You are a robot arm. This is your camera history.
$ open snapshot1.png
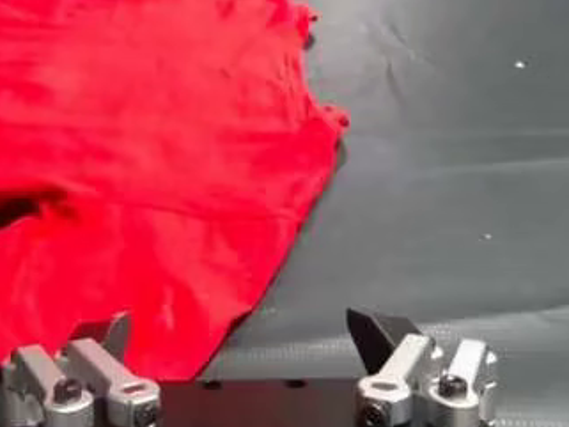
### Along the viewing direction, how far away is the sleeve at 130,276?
approximately 11.8 inches

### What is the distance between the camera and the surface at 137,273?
approximately 11.9 inches

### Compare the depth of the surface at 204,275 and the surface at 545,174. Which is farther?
the surface at 545,174

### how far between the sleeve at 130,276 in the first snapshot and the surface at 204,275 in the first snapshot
approximately 1.5 inches

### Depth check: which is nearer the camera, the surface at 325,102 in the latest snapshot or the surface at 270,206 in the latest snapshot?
the surface at 270,206 in the latest snapshot

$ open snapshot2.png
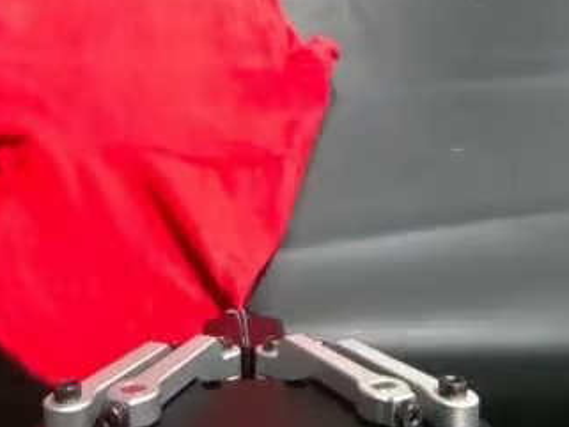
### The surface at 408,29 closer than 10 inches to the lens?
no

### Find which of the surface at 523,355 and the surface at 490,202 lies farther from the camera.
the surface at 490,202

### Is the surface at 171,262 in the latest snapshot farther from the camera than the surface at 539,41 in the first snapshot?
no

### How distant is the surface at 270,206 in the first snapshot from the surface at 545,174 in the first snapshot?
approximately 7.1 inches

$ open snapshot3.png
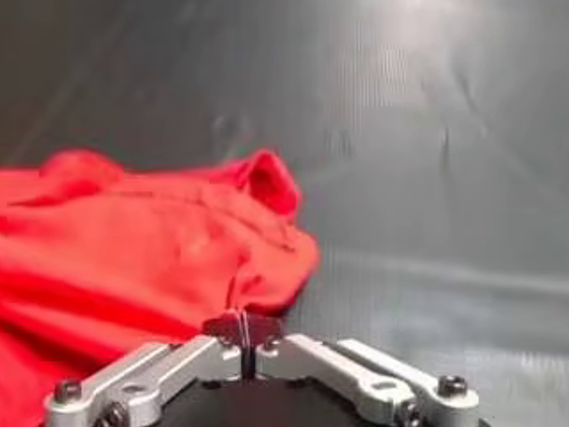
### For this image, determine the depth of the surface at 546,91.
approximately 16.2 inches

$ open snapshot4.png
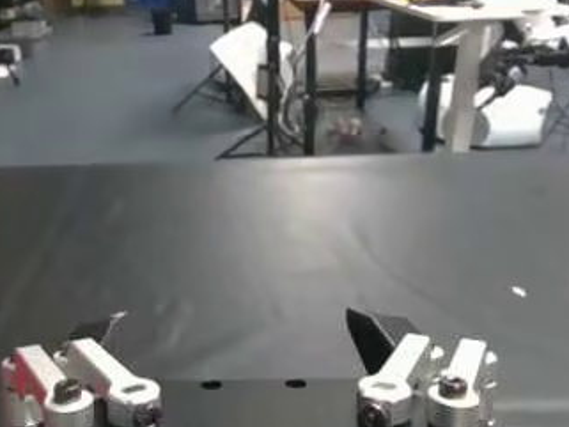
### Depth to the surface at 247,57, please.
approximately 127.5 inches

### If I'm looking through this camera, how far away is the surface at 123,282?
approximately 16.6 inches

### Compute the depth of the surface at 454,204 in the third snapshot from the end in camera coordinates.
approximately 13.2 inches

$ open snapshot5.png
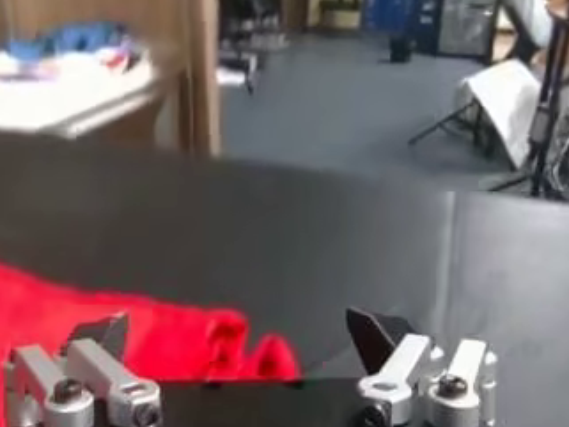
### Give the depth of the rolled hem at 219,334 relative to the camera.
approximately 12.2 inches

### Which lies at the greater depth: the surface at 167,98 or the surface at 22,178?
the surface at 167,98

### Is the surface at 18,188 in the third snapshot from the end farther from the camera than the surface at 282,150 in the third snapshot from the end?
no

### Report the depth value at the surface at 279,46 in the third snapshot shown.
approximately 17.2 inches

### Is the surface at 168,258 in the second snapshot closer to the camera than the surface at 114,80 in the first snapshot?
yes

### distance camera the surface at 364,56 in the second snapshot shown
approximately 17.5 inches

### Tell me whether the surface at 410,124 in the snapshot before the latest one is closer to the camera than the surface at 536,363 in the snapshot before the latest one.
no

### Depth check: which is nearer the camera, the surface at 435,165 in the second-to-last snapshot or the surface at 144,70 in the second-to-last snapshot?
the surface at 435,165 in the second-to-last snapshot

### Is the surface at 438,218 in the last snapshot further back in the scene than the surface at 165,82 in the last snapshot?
no

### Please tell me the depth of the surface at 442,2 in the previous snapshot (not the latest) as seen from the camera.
approximately 61.6 inches

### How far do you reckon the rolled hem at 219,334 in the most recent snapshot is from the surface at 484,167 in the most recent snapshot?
approximately 113.7 inches

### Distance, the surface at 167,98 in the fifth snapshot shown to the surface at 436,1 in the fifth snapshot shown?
approximately 216.9 inches

